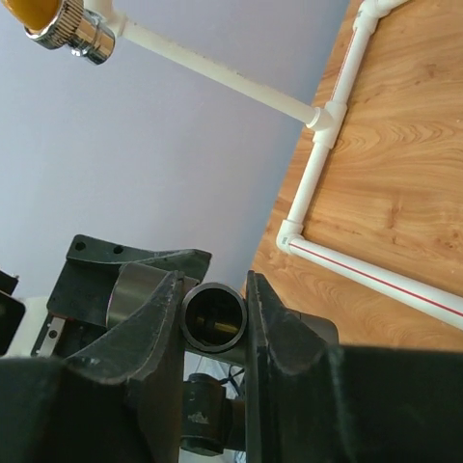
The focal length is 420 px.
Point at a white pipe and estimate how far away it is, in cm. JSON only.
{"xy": [313, 116], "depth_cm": 62.1}
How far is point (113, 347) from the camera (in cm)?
7.9
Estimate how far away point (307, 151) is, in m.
0.72
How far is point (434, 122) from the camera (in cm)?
46.0
